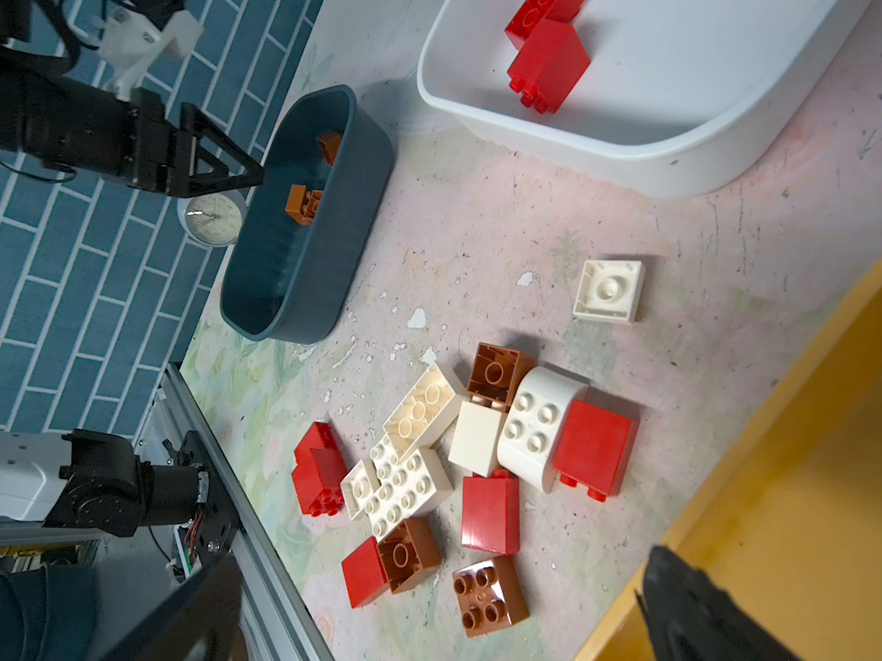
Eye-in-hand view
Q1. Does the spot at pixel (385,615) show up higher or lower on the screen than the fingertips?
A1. In the image, the spot at pixel (385,615) appears lower than the fingertips.

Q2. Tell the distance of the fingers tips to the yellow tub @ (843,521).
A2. Approximately 17.3 centimetres.

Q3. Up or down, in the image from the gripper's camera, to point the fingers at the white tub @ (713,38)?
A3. The gripper should go up.

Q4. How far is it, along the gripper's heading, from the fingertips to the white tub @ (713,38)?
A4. It's 22.1 centimetres.

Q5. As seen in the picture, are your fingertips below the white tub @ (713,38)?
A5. Yes.

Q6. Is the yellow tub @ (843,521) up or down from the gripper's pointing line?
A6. Shift down.

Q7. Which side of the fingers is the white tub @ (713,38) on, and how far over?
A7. It's 16.5 centimetres right.

